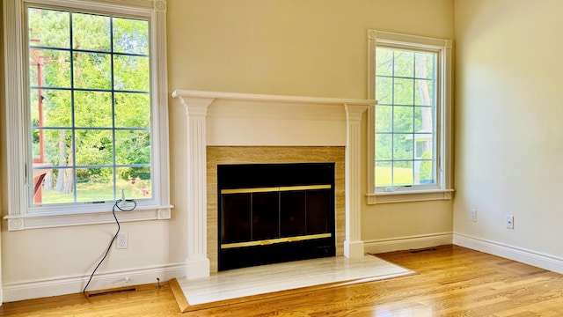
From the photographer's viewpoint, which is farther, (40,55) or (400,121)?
(400,121)

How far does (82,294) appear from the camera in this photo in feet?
9.35

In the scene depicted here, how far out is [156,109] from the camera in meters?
3.10

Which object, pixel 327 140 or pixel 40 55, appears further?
pixel 327 140

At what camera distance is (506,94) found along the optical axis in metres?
3.66

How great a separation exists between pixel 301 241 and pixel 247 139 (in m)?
1.11

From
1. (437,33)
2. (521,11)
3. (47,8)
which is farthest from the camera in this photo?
(437,33)

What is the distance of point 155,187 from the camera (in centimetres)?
313

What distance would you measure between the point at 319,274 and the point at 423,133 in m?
2.04

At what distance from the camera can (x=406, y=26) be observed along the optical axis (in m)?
3.98

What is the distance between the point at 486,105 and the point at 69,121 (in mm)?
3877

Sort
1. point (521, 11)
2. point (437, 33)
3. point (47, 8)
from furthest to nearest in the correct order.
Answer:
point (437, 33) > point (521, 11) > point (47, 8)

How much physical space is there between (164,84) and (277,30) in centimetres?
114

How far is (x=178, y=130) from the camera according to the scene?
3.16 metres

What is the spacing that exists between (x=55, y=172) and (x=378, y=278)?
2.68m

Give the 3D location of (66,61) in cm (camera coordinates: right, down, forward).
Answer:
(-167, -75, 292)

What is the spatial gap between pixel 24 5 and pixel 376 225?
361 centimetres

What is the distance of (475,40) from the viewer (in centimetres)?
400

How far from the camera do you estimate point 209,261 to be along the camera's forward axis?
3.19m

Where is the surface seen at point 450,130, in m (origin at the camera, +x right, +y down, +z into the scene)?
(1.90, -0.31, 4.22)

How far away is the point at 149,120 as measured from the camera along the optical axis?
3.12 meters

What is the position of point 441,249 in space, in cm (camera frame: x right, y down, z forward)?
(171, 97, 404)

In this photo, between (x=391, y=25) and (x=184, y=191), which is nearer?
(x=184, y=191)
